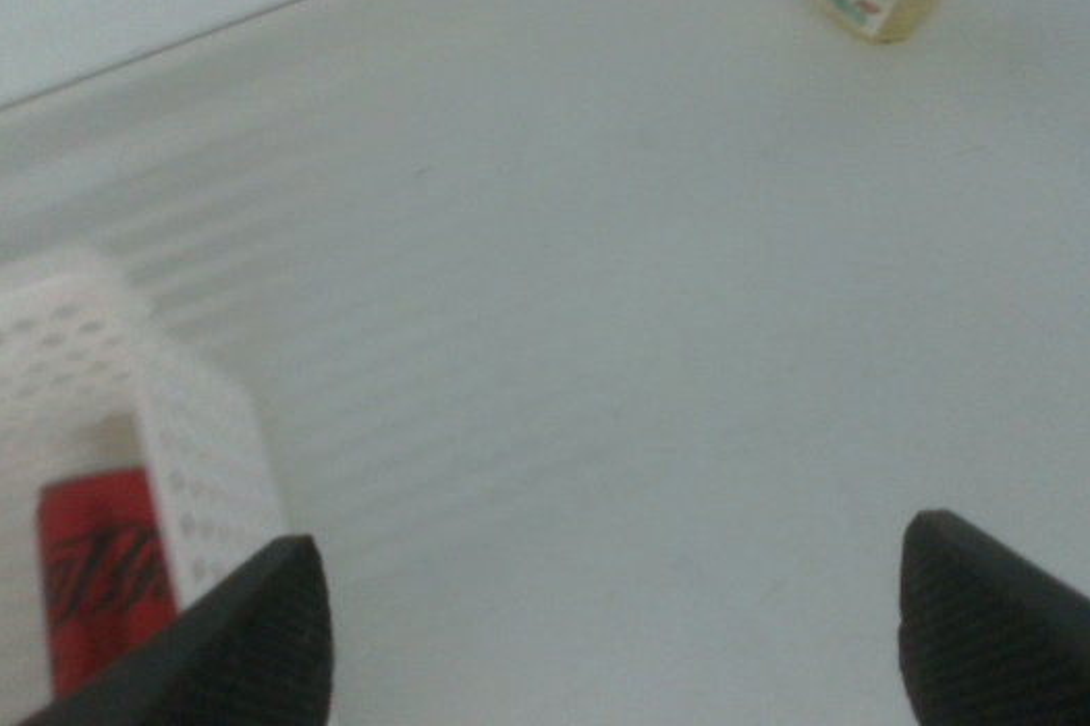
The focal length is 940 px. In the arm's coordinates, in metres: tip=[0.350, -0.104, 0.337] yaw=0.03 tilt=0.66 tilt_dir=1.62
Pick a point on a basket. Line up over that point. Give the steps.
Basket: at (158, 428)
Where the gripper would land: (625, 625)
Gap right in the image: about -0.153 m
Gap up in the image: about 0.066 m
Image right, in the arm's axes = (cos(yaw), sin(yaw)) = (cos(0.03), sin(0.03)) = (1.000, 0.030)
Image up, in the arm's axes = (-sin(yaw), cos(yaw)) = (-0.030, 1.000)
Move = gap right * image right + gap up * image up = -0.153 * (1.000, 0.030) + 0.066 * (-0.030, 1.000) = (-0.155, 0.061) m
Target = tip + move = (0.350, -0.104) + (-0.155, 0.061) = (0.195, -0.043) m
Distance to move = sqrt((-0.155)^2 + 0.061^2) = 0.167 m
Lined up before the move (within 0.02 m)? 0.167 >= 0.02, so no
